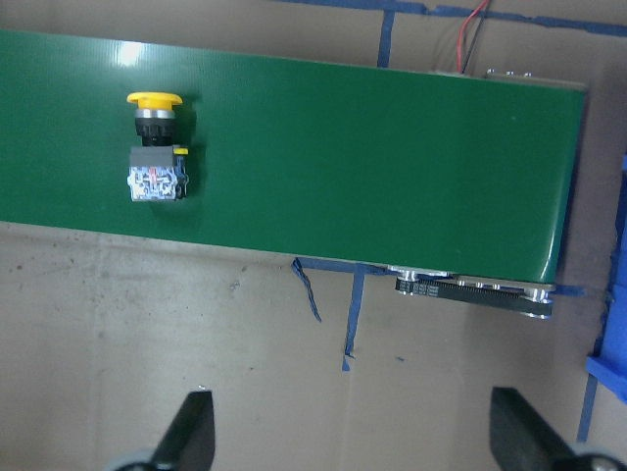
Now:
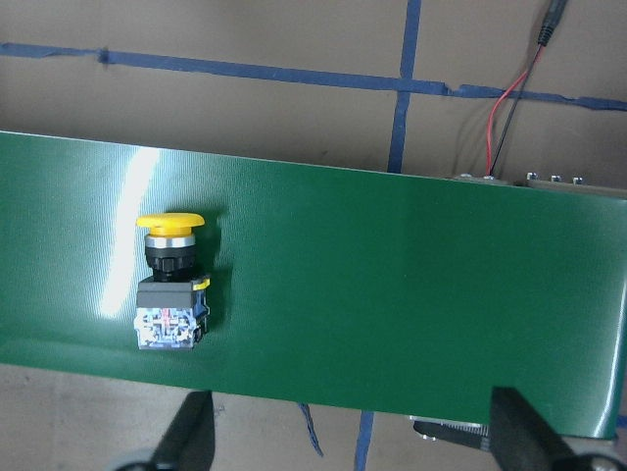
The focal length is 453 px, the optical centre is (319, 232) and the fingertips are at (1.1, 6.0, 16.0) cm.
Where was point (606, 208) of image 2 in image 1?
[552, 95]
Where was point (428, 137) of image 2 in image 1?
[410, 50]
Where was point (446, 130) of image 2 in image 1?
[425, 44]
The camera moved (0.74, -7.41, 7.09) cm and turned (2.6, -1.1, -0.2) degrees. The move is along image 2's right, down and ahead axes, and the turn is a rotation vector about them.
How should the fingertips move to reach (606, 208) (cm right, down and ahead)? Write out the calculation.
In image 1: (552, 95)
Lens distortion: small
Without the rotation = (552, 95) rotated by (-2.6, 1.1, 0.2) degrees = (561, 117)
Disparity in y = 117 − 208 = -91 px
Pixels from centre = 117 − 232 = -115 px
Depth = (focal length × move down − pixels from centre × move ahead) / disparity = (453 × (-7.41) − (-115) × 7.09) / (-91) = (-3356.73 − (-815.35)) / (-91) = -2541.38 / (-91) = 27.9 cm
Right of the camera = (x − centre x) × depth / focal length = (606 − 319) × 27.9 / 453 = 17.7 cm
Down from the camera = (y − centre y) × depth / focal length = (208 − 232) × 27.9 / 453 = -1.5 cm
Offset = (right, down, depth) − fingertips = (17.7, -1.5, 27.9) − (1.1, 6.0, 16.0) = (16.6, -7.5, 11.9) cm
Between the fingers? no
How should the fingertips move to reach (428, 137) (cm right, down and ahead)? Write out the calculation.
In image 1: (410, 50)
Lens distortion: small
Without the rotation = (410, 50) rotated by (-2.6, 1.1, 0.2) degrees = (418, 73)
Disparity in y = 73 − 137 = -64 px
Pixels from centre = 73 − 232 = -159 px
Depth = (focal length × move down − pixels from centre × move ahead) / disparity = (453 × (-7.41) − (-159) × 7.09) / (-64) = (-3356.73 − (-1127.31)) / (-64) = -2229.42 / (-64) = 34.8 cm
Right of the camera = (x − centre x) × depth / focal length = (428 − 319) × 34.8 / 453 = 8.4 cm
Down from the camera = (y − centre y) × depth / focal length = (137 − 232) × 34.8 / 453 = -7.3 cm
Offset = (right, down, depth) − fingertips = (8.4, -7.3, 34.8) − (1.1, 6.0, 16.0) = (7.3, -13.3, 18.8) cm
Between the fingers? no
